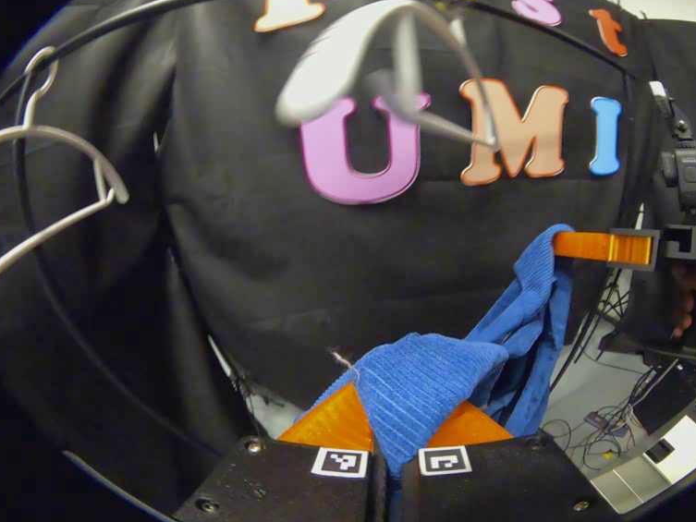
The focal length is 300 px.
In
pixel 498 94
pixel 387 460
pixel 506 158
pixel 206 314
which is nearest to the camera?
pixel 387 460

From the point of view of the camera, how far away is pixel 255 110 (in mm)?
547

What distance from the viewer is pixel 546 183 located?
65.3 cm

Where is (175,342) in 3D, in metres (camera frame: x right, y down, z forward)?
(-0.440, 0.235, 0.626)

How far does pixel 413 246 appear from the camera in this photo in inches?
28.21

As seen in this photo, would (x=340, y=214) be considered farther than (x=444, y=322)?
No

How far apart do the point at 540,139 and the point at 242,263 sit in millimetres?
836

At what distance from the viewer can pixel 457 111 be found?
55.6cm

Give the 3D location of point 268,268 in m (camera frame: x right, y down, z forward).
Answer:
(-0.195, 0.022, 0.704)

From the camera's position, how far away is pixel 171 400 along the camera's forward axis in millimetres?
558

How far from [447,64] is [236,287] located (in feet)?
2.605

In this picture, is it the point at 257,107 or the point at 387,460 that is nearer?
the point at 387,460

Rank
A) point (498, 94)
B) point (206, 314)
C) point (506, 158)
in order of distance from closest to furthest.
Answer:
point (498, 94)
point (506, 158)
point (206, 314)

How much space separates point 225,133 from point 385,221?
439 mm

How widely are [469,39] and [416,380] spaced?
0.778 m

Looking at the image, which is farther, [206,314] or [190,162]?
[206,314]

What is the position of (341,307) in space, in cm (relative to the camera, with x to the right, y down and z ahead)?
(-1.9, 13.9, 77.3)

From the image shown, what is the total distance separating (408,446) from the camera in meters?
0.077

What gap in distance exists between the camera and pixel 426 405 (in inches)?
3.69

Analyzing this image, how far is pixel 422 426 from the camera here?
0.085 meters

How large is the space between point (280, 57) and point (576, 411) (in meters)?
1.757

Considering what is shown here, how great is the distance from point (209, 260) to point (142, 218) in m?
0.208

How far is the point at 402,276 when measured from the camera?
29.59 inches
